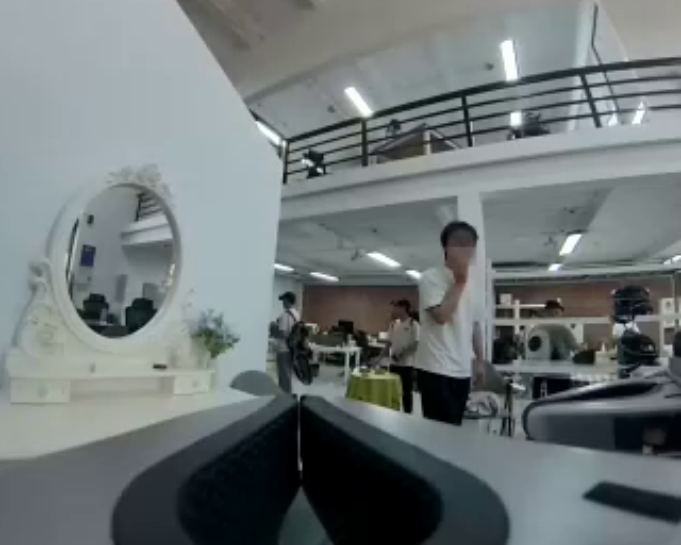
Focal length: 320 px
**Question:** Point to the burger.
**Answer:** No burger in view, so I can't say.

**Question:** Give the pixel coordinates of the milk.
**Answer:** I can't see the milk here.

